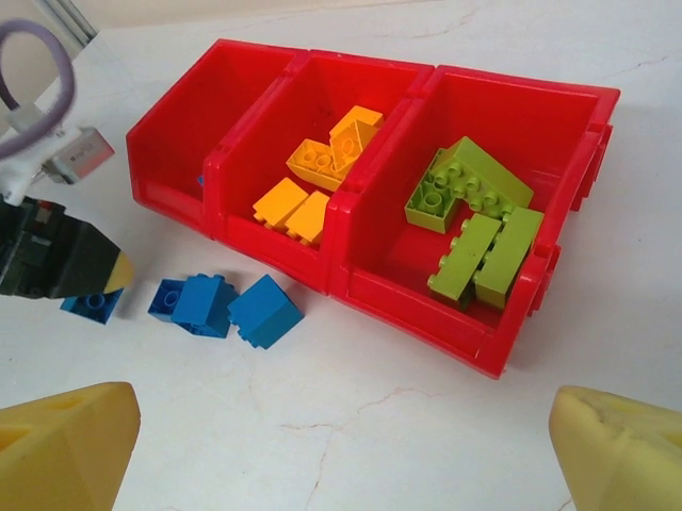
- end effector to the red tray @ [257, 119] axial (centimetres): 27.5
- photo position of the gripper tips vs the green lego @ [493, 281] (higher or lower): lower
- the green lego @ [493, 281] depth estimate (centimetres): 25.1
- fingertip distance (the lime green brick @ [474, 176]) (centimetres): 22.0
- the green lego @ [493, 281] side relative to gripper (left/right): right
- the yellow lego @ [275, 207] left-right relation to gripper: left
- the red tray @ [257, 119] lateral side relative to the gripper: left
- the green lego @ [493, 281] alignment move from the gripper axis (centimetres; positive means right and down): [9.0, 5.5]
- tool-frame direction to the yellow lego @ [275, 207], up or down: down
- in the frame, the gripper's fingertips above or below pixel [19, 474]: above
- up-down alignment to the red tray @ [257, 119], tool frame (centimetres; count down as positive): -2.0
